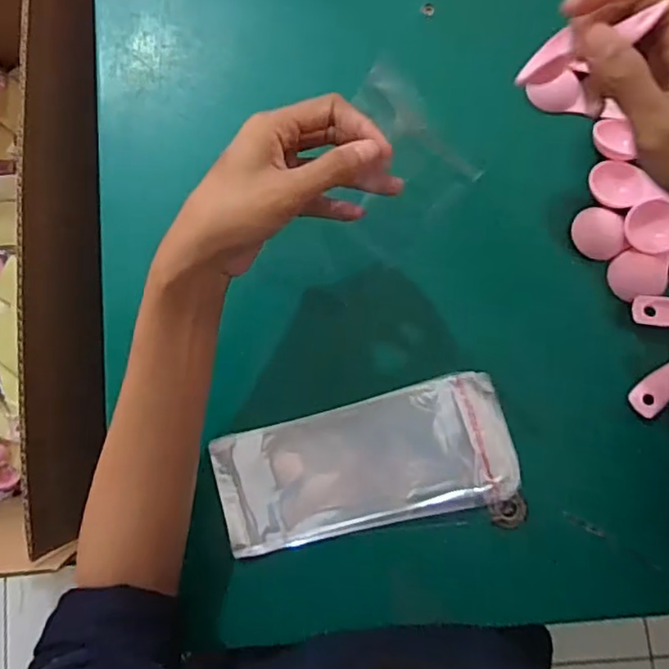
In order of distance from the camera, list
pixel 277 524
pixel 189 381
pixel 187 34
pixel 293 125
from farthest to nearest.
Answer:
pixel 187 34 → pixel 277 524 → pixel 189 381 → pixel 293 125

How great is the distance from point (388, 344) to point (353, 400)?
46 millimetres

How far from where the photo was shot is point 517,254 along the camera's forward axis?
0.424m

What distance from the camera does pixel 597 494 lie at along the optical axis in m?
0.402

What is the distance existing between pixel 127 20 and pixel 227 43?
0.260 ft

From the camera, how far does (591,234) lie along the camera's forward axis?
0.415 meters

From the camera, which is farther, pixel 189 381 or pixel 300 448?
pixel 300 448

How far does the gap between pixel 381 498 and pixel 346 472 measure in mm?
27

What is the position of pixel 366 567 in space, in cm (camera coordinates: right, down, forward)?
(1.9, 14.8, 40.4)

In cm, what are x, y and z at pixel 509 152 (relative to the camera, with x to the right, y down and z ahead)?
(13.0, -13.6, 44.3)

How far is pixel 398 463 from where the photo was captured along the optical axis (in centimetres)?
40.2

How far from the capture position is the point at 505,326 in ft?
1.368

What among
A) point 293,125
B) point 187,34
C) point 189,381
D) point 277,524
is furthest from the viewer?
point 187,34

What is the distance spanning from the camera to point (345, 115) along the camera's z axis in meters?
0.296

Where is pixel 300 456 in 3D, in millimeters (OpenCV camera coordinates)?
(-23, 79, 402)

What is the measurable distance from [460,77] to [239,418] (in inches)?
11.94

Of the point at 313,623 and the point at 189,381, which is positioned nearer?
the point at 189,381

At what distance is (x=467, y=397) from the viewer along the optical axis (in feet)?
1.314

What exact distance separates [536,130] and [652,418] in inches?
8.42

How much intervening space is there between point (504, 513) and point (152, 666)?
8.78 inches

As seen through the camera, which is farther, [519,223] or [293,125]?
[519,223]

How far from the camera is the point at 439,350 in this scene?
1.364ft

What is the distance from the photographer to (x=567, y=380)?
41.1cm
